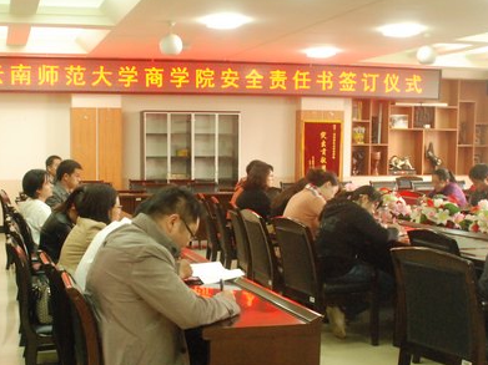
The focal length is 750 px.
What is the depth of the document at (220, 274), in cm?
381.5
